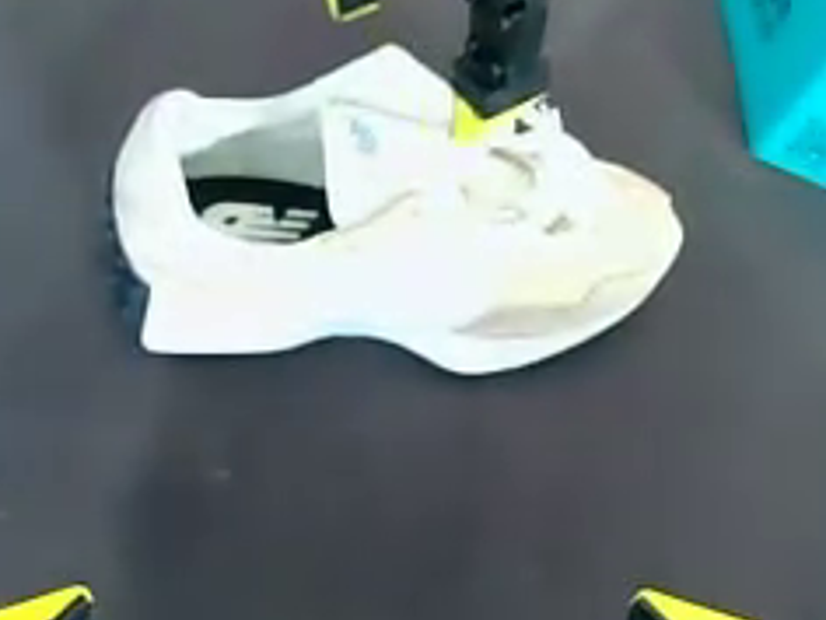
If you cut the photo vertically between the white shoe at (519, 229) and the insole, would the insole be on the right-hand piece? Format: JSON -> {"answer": "no"}
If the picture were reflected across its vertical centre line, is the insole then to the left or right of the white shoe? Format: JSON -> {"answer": "right"}
